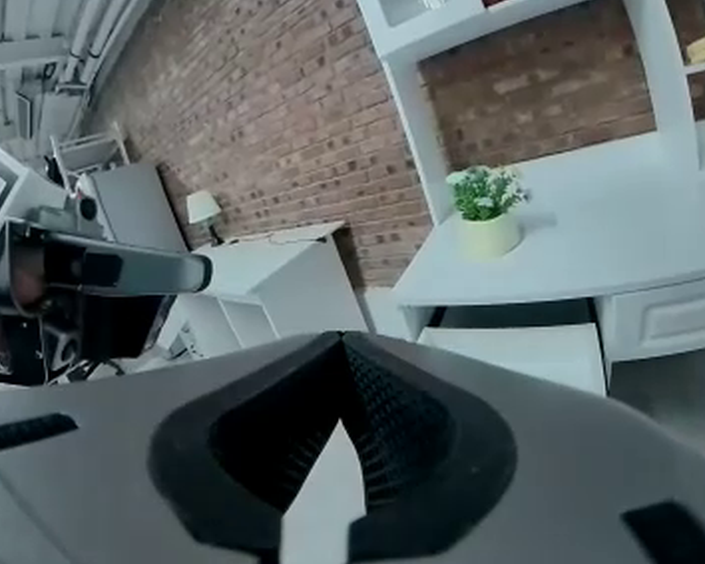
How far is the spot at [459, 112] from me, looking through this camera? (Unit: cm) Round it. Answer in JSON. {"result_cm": 89}
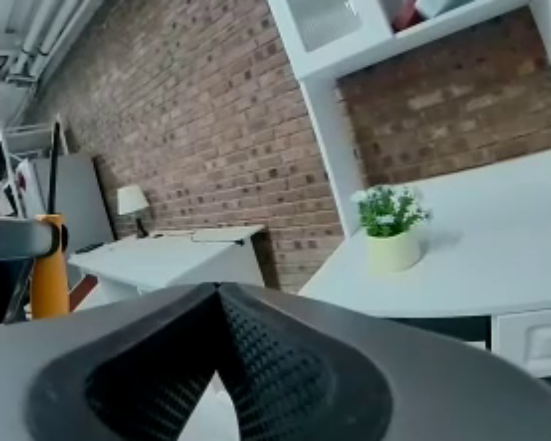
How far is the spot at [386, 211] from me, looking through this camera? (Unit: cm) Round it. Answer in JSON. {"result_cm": 67}
